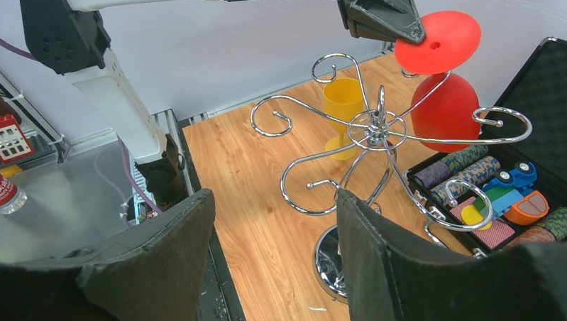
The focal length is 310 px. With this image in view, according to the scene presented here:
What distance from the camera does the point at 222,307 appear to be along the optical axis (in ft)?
1.68

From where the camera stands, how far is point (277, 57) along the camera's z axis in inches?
35.16

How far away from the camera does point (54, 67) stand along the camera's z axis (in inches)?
14.74

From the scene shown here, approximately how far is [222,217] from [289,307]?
224 mm

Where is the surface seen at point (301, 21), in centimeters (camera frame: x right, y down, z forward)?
(5.1, -38.7, 84.6)

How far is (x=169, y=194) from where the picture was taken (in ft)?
2.04

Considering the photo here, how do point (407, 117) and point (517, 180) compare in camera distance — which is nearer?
point (517, 180)

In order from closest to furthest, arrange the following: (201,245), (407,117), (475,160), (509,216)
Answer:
(201,245), (509,216), (475,160), (407,117)

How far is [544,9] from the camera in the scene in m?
0.57

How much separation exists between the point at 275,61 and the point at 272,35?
0.267 ft

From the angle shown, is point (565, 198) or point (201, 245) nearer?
point (201, 245)

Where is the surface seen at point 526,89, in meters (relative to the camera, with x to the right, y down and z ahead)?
(0.464, -0.136, 0.575)

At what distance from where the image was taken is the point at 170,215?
0.11 m

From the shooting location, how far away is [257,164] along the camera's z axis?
2.329 feet

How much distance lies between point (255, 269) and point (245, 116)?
42.4 centimetres

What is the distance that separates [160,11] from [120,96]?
1.159 feet

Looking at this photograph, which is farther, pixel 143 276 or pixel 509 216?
pixel 509 216

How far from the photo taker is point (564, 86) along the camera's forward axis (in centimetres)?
52.8

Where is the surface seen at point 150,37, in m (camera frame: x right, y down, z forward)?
(-0.319, -0.294, 0.726)

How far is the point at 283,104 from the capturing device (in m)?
0.84

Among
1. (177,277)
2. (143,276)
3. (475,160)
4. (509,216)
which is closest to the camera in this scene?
(143,276)

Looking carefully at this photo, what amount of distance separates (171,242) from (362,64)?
93.1 centimetres

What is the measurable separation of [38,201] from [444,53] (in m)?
0.86
